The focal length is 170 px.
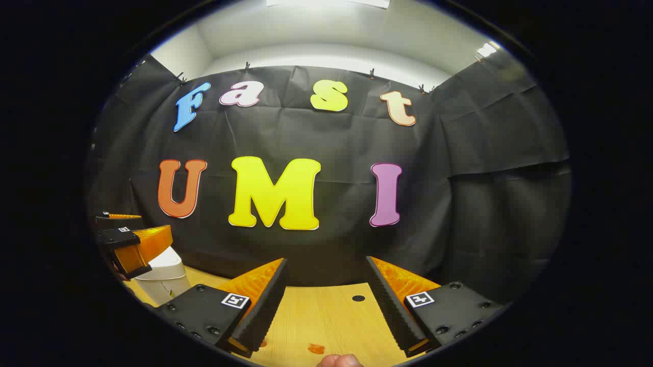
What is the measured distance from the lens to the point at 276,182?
1.928 feet

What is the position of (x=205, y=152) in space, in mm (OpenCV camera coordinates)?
(-516, -174, 540)

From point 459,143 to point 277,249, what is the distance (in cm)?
109.8

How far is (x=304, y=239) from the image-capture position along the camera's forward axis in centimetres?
58.0

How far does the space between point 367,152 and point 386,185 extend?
0.614ft

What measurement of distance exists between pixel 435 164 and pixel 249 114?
3.186ft

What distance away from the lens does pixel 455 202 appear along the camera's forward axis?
65.9cm

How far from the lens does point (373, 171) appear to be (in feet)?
2.116

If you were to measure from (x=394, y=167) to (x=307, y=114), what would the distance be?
475 mm

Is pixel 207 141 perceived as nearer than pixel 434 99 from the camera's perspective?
Yes

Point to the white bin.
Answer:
[160,278]

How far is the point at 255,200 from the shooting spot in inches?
22.08

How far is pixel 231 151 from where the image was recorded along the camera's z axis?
574mm

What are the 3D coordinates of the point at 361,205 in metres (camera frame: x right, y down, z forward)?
(0.134, 0.076, 0.621)

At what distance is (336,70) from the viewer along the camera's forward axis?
759 mm

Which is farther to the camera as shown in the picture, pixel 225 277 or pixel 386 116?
pixel 386 116

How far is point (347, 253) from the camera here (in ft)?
2.015
